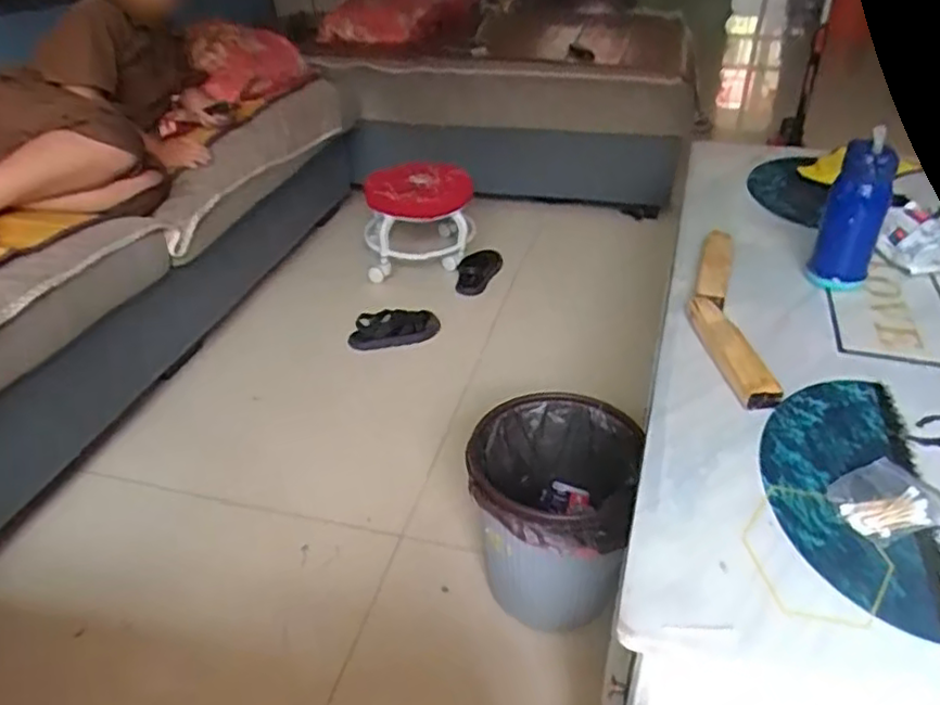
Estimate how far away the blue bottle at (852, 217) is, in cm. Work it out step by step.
Opposite edges: (883, 125), (830, 289)
Real span ≈ 24.5 cm
Apparent span = √((883 - 830)² + (289 - 125)²) = 172 px
Focal length ≈ 700 px
Depth = focal length · real span / apparent span = 700 · 24.5 / 172 = 99.7 cm
